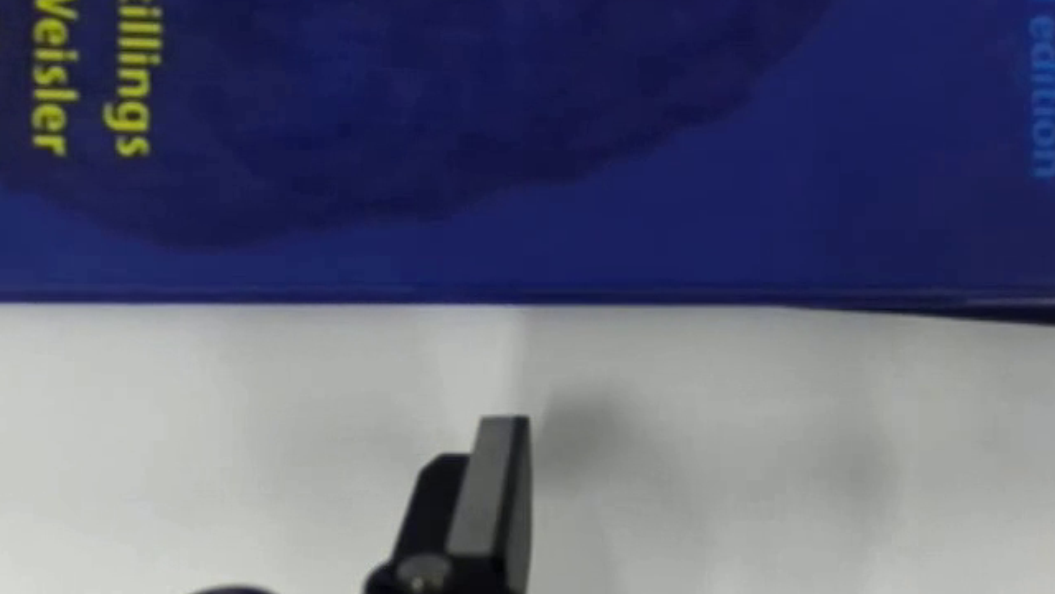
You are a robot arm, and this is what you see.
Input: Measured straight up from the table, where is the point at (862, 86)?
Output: Approx. 1.6 inches
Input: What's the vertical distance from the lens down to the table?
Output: Approx. 6.6 inches
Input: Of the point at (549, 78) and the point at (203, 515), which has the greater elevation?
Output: The point at (549, 78)
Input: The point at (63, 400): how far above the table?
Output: Approx. 0.0 inches
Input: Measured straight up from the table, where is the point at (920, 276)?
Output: Approx. 1.6 inches
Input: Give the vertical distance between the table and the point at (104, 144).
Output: Approx. 1.5 inches
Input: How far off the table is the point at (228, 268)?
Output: Approx. 1.5 inches
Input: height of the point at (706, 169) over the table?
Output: Approx. 1.6 inches
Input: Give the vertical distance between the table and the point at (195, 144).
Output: Approx. 1.5 inches
